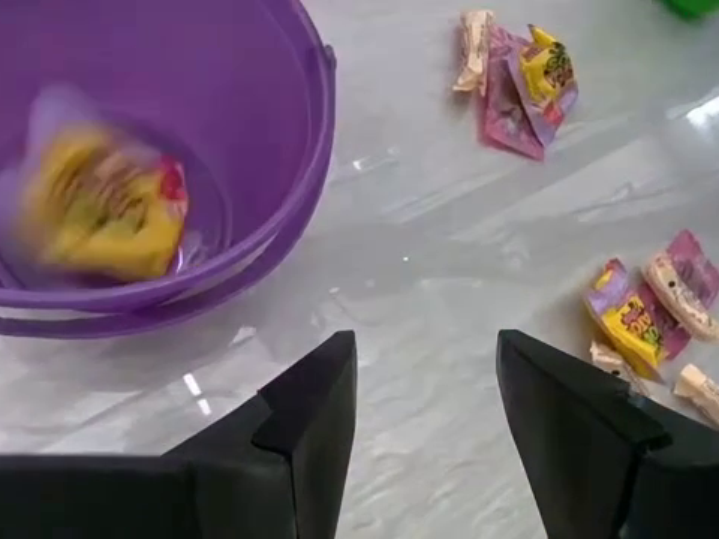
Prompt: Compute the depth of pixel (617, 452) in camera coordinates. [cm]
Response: About 5.9 cm.

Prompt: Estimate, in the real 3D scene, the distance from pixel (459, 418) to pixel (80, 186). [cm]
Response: About 21.6 cm.

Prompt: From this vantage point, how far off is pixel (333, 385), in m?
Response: About 0.081 m.

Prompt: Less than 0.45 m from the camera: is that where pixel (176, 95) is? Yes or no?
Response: Yes.

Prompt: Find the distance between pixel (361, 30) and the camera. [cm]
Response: About 33.4 cm.

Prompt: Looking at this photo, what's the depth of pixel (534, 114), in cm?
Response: About 35.3 cm.

